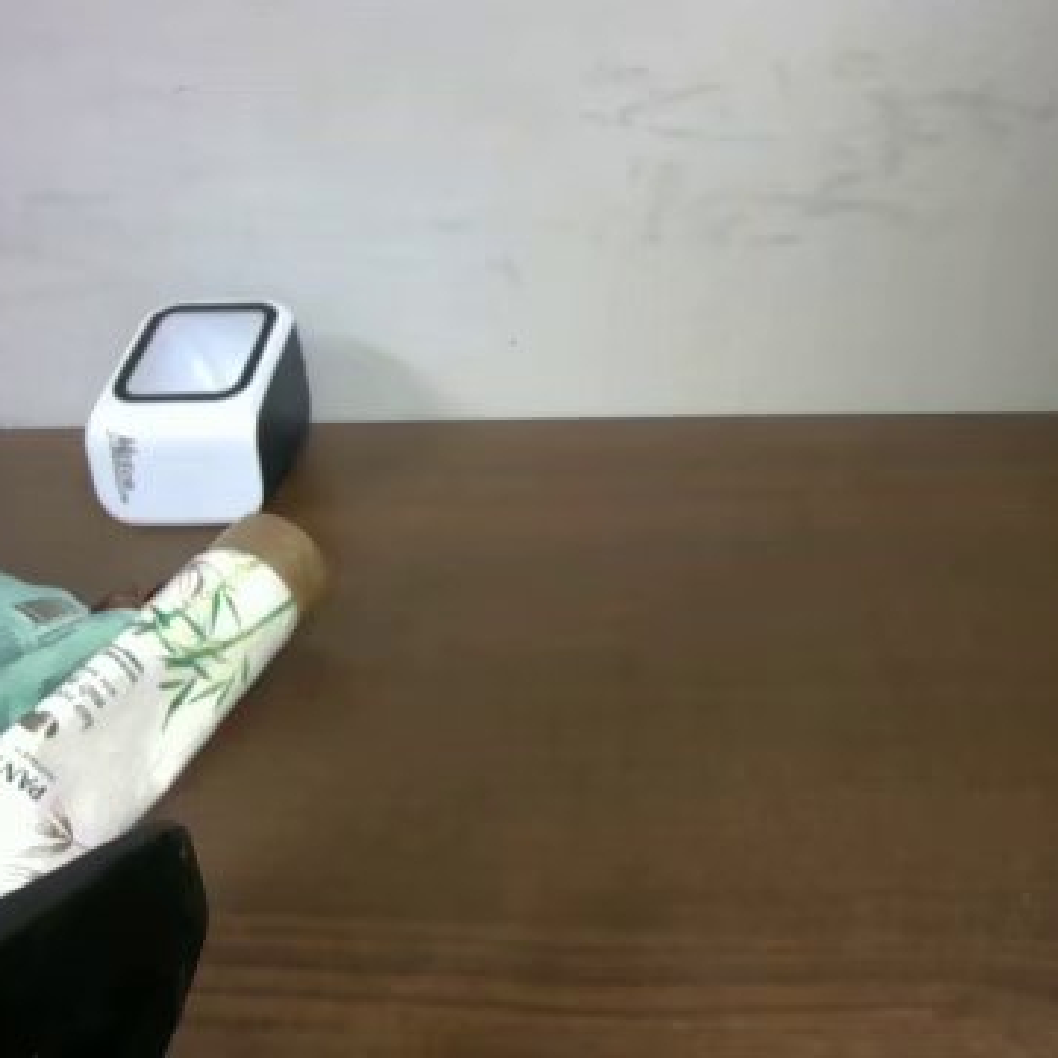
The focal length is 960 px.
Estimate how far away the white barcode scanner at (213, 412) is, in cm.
51.3
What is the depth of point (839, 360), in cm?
61.6
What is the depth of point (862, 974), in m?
0.27
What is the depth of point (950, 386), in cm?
62.6
